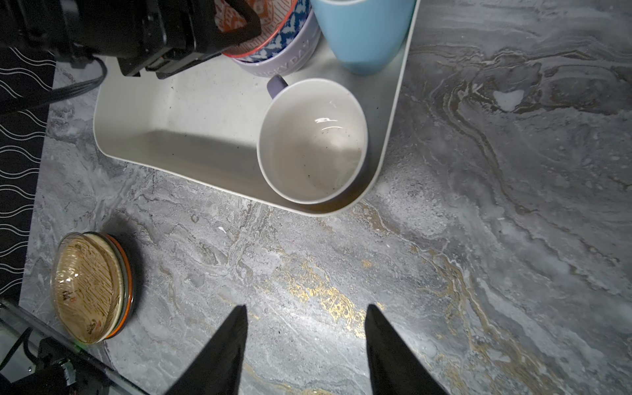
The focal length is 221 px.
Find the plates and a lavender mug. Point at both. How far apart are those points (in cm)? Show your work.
Plates: pixel (89, 287), depth ≈ 34.8 cm
Lavender mug: pixel (313, 140), depth ≈ 24.5 cm
Gap across the image ≈ 40.0 cm
Depth gap = 34.8 − 24.5 = 10.3 cm
Total distance = √(gap across the image² + depth gap²) = √(40.0² + 10.3²) = 41.3 cm
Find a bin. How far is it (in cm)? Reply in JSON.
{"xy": [191, 109], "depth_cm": 32.9}
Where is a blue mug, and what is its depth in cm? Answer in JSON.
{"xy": [362, 34], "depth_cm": 16.6}
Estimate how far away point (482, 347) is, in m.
0.187
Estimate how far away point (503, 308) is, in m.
0.184
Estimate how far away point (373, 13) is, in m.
0.148
